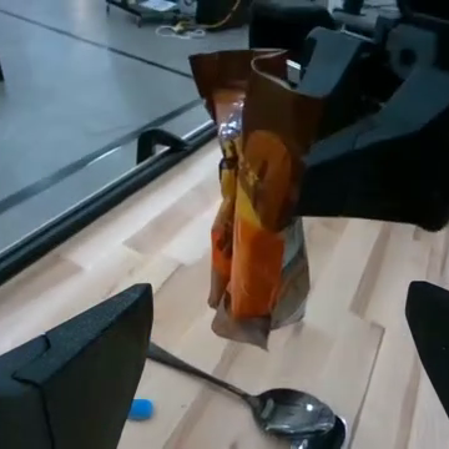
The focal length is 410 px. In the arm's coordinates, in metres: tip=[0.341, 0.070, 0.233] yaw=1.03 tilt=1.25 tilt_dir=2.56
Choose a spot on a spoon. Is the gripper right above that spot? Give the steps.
Spoon: at (271, 405)
Where the gripper would land: below the picture
Offset right in the picture: about 0.046 m
Offset up in the picture: about 0.098 m
Picture right, in the arm's axes = (cos(yaw), sin(yaw)) = (cos(1.03), sin(1.03)) = (0.515, 0.857)
Picture up, in the arm's axes = (-sin(yaw), cos(yaw)) = (-0.857, 0.515)
Move = offset right * picture right + offset up * picture up = 0.046 * (0.515, 0.857) + 0.098 * (-0.857, 0.515) = (-0.060, 0.090) m
Goal = tip + move = (0.341, 0.070) + (-0.060, 0.090) = (0.281, 0.160) m
Distance to move = sqrt((-0.060)^2 + 0.090^2) = 0.108 m
Lined up (within 0.02 m)? 0.108 >= 0.02, so no
